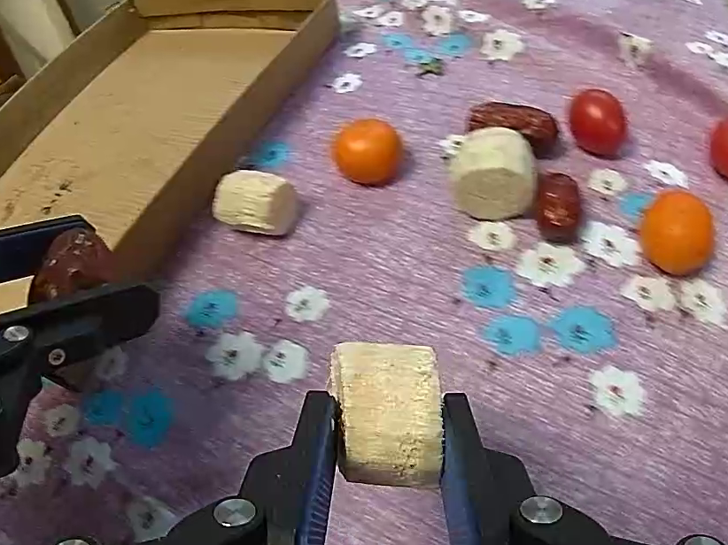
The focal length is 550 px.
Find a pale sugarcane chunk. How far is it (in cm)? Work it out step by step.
Pixel: (388, 413)
Edges: (386, 343), (386, 486)
Size in the image = 486 − 343 = 143 px
Actual size ≈ 3.0 cm
Depth = focal length × actual size / size in the image = 550 × 3.0 / 143 = 11.5 cm
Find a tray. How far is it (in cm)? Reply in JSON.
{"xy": [156, 119], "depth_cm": 32.5}
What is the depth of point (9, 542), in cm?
16.2
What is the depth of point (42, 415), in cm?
20.3
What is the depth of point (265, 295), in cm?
22.8
